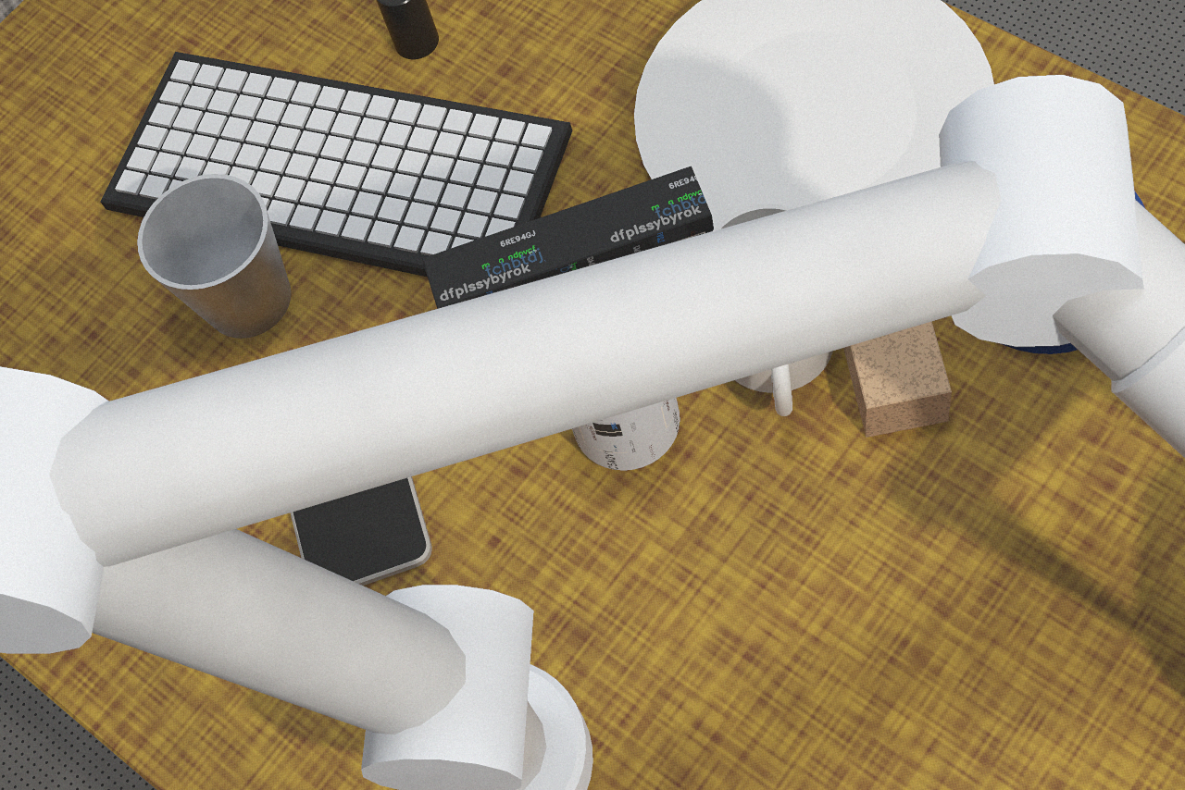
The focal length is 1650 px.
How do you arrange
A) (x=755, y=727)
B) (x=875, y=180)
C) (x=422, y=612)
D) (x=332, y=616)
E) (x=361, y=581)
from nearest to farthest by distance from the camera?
(x=332, y=616) < (x=422, y=612) < (x=755, y=727) < (x=361, y=581) < (x=875, y=180)

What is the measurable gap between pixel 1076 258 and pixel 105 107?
0.78m

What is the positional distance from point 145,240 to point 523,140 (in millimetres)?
254

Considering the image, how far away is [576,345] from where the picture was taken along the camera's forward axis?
24.39 inches

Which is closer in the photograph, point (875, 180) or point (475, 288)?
point (475, 288)

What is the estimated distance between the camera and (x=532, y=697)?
0.91 m

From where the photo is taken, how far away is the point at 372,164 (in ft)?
3.63

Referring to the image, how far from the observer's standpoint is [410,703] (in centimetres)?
74.7

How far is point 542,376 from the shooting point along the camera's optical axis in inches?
24.32

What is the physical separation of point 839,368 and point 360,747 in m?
0.36

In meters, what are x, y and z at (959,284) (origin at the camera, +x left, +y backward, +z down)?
(-0.145, -0.651, -0.044)

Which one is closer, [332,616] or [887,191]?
[887,191]

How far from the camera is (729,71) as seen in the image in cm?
111.3

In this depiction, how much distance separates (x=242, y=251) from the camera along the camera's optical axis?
109.0 cm

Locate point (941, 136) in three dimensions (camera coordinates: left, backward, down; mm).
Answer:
(-149, -702, -110)

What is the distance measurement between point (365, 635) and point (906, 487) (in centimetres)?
38.1

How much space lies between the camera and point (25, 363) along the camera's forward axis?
43.12 inches
